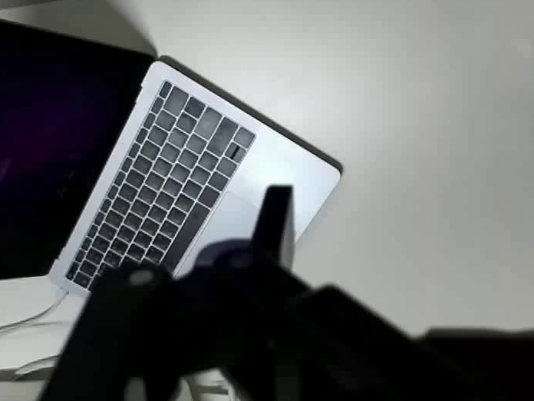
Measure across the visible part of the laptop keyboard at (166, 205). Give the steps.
Physical span ≈ 10.4 cm
Edges: (114, 178), (202, 224)
Span in the image = sqrt((202 - 114)^2 + (224 - 178)^2) = 99 px
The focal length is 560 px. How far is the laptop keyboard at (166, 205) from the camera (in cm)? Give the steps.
Depth = focal length * physical span / span in the image = 560 * 10.4 / 99 = 58.8 cm
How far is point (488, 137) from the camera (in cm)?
55.3
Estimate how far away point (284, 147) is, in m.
0.57
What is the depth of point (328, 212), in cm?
59.7
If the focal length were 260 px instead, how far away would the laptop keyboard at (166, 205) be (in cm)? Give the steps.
Depth = focal length * physical span / span in the image = 260 * 10.4 / 99 = 27.3 cm
